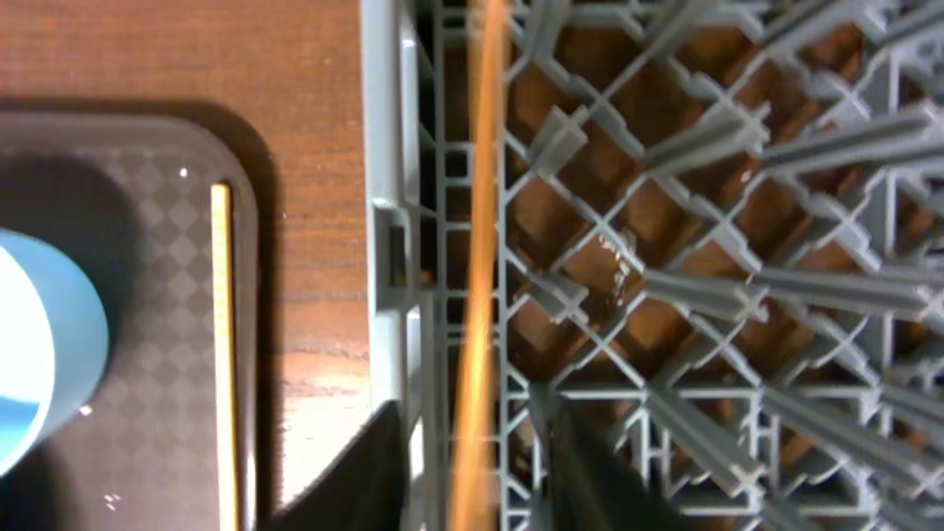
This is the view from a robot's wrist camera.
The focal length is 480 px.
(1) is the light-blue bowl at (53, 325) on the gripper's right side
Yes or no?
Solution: no
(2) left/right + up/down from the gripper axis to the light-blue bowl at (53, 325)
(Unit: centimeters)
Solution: Shift 16.9 centimeters to the left and 3.2 centimeters down.
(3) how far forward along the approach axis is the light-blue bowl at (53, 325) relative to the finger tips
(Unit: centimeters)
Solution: 9.2 centimeters along the approach axis.
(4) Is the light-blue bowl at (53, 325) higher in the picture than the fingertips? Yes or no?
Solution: Yes.
